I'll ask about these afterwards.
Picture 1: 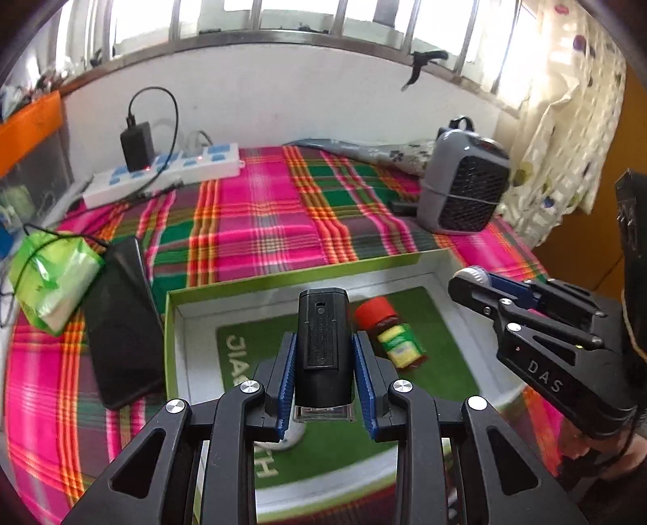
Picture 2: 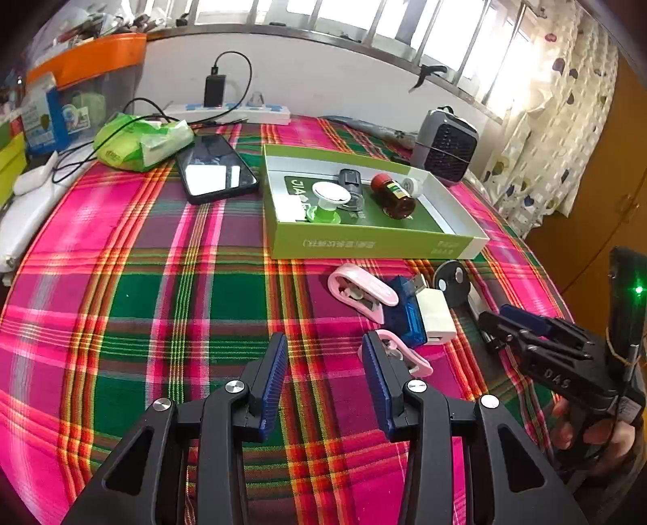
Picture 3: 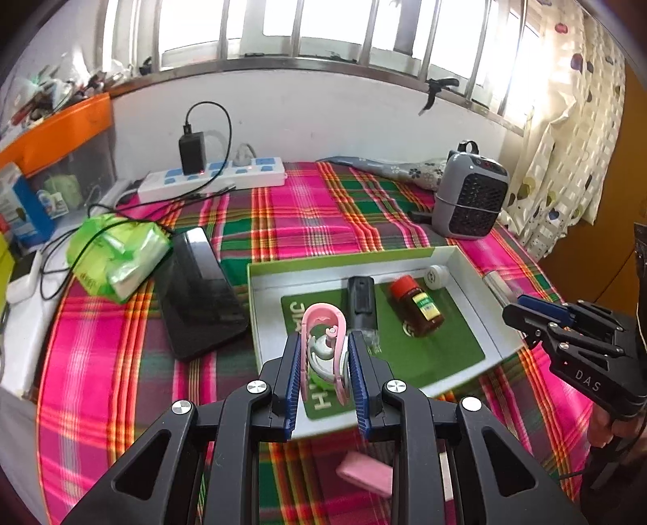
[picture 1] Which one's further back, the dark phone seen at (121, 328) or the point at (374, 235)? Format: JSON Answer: {"estimate": "point at (374, 235)"}
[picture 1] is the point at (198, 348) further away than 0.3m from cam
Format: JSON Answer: {"estimate": false}
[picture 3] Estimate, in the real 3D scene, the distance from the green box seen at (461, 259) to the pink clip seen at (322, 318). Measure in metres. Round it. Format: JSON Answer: {"estimate_m": 0.22}
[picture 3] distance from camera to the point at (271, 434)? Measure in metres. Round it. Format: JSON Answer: {"estimate_m": 0.06}
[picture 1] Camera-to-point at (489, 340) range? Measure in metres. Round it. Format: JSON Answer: {"estimate_m": 0.18}
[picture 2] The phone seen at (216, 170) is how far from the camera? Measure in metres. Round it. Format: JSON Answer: {"estimate_m": 0.24}
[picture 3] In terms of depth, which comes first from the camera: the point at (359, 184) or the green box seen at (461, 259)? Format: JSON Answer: {"estimate": "green box seen at (461, 259)"}
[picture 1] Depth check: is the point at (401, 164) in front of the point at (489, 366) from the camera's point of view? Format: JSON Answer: {"estimate": false}
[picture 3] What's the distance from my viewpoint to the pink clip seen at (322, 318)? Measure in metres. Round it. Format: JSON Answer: {"estimate_m": 0.12}
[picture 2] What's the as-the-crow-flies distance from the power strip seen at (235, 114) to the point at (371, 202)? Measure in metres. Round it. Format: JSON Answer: {"estimate_m": 0.32}
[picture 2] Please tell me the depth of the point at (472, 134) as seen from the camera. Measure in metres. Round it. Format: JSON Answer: {"estimate_m": 0.33}
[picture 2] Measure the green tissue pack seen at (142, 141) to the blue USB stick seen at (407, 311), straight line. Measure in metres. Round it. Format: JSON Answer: {"estimate_m": 0.31}
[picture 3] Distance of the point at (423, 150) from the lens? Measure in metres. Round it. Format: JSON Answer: {"estimate_m": 0.51}
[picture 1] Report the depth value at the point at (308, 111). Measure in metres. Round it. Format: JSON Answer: {"estimate_m": 0.38}
